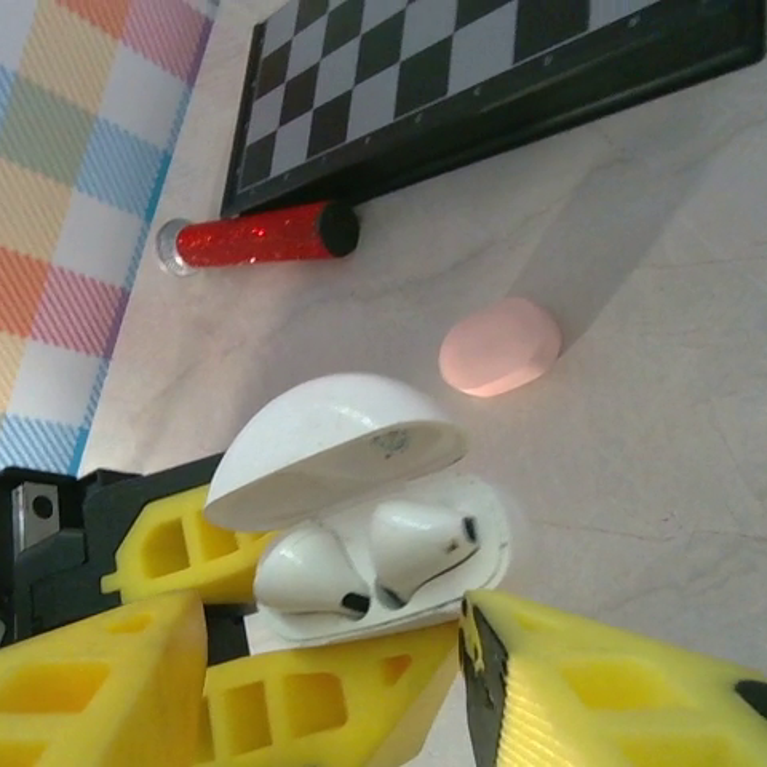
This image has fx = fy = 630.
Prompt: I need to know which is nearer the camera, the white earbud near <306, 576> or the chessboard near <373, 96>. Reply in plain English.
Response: Between the chessboard near <373, 96> and the white earbud near <306, 576>, the nearer to the camera turns out to be the white earbud.

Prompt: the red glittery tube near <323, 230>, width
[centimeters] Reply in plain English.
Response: The width across the red glittery tube near <323, 230> works out to 3.6 centimeters.

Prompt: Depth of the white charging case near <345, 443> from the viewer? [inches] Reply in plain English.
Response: In this image, the depth of the white charging case near <345, 443> is roughly 3.6 inches.

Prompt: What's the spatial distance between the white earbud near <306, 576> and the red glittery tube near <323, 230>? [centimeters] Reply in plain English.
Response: The direct distance between the white earbud near <306, 576> and the red glittery tube near <323, 230> works out to 33.9 centimeters.

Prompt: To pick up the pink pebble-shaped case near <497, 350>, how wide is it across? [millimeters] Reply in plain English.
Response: To grasp the pink pebble-shaped case near <497, 350>, the gripper must open about 41 millimeters.

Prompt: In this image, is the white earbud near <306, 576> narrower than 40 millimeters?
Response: yes

